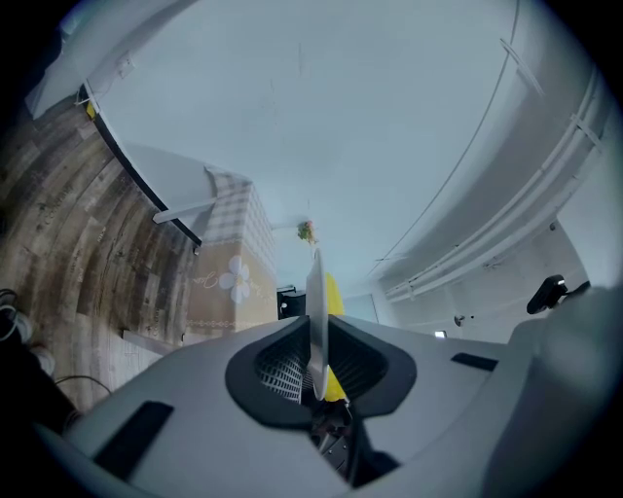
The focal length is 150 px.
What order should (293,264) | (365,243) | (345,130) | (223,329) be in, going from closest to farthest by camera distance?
(223,329)
(345,130)
(365,243)
(293,264)

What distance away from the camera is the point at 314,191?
89.6 cm

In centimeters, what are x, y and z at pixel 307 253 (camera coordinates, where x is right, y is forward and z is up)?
(-9.5, 162.0, -8.6)

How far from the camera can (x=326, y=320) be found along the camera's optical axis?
0.096 metres

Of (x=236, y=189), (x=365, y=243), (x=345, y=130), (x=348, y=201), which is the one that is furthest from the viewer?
(x=365, y=243)

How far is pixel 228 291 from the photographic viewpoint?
0.453 metres

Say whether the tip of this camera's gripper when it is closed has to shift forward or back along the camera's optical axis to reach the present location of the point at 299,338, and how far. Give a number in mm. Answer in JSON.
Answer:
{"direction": "back", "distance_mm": 20}

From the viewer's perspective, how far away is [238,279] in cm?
48.6

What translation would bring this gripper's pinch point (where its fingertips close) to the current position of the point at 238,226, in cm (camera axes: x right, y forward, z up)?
(-34.3, 47.7, 13.8)

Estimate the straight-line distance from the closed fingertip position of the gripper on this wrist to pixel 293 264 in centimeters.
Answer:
173.8

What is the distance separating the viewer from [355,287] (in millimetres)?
3232

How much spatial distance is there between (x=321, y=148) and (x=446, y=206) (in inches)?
54.84

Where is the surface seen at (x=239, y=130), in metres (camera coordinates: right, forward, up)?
(-0.338, 0.513, 0.514)

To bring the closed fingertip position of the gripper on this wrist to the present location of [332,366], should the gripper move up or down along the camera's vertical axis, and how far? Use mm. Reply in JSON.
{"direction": "down", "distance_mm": 33}

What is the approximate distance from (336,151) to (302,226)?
0.610 meters

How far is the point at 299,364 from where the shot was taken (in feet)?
0.277

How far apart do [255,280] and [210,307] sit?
252 mm

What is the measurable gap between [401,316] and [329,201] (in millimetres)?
3247

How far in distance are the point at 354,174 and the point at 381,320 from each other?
3131 mm

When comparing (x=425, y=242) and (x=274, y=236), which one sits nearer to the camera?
(x=274, y=236)

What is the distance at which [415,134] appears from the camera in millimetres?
595

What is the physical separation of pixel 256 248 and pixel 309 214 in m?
0.499

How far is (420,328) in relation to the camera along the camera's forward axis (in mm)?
2386

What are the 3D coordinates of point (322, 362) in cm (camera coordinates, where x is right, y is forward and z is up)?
(0.5, 9.0, -8.5)

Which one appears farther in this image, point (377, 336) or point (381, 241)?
point (381, 241)

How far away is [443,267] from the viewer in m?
1.578

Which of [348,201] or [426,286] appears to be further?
[426,286]
